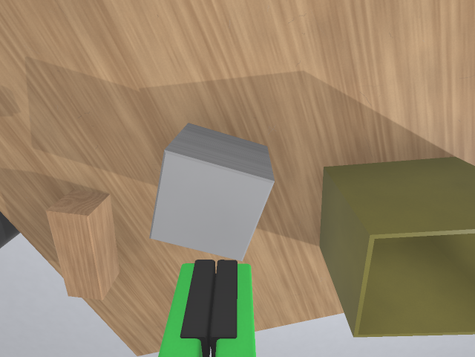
How far forward along the gripper's pointing direction does the block at (85, 242) sit relative to the gripper's fingertips? Roughly is fine. 0.06 m
Determine the axial distance between the fingertips and the bin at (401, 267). Roughly is fine. 0.06 m
What's the lateral misalignment of the block at (85, 242) relative to the jaws? Roughly is fine. Left: 0.11 m
Relative to the hand, does the bin fall on the left or right? Right
What's the planar correction from the current tool axis to pixel (278, 179)? Roughly is fine. Right: 0.04 m / up: 0.00 m
To line the hand up with pixel (148, 114), how far left or right, and how far up or down? Roughly is fine. Left: 0.06 m / up: 0.05 m
Give the distance from the end effector fingertips to the block at (211, 192). Roughly is fine. 0.04 m
